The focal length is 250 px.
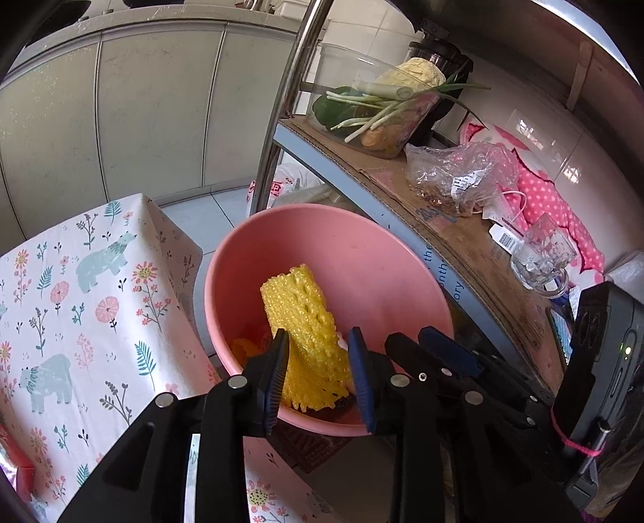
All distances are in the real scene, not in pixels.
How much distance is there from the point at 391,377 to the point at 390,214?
0.846 feet

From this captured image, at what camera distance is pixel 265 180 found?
49.3 centimetres

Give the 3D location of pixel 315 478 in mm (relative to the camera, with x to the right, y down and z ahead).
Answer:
(-8, 306, 278)

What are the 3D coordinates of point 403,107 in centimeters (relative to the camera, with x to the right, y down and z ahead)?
(12.6, -25.1, 29.7)

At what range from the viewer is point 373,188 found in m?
0.303

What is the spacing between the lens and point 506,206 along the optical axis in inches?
13.31

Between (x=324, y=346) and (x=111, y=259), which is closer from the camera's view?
(x=324, y=346)

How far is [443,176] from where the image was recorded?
0.260 m

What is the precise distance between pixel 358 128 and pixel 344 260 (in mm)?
208

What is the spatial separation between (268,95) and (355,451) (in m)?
1.068

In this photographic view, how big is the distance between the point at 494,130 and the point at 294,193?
480mm

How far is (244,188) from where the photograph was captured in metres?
1.055

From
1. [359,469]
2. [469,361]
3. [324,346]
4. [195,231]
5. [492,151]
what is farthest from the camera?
[195,231]

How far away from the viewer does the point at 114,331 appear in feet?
0.410

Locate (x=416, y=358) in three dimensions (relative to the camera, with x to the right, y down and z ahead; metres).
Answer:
(0.056, 0.049, 0.131)

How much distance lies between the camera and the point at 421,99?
293mm

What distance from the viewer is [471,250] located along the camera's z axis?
26.3cm

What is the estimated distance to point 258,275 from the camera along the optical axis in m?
0.261

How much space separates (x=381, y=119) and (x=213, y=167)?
0.773 meters

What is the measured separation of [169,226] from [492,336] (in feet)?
1.324

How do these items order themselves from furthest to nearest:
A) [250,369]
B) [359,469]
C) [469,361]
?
[359,469] → [469,361] → [250,369]

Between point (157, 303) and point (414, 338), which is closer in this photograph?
point (157, 303)

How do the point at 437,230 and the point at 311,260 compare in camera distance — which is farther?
the point at 311,260
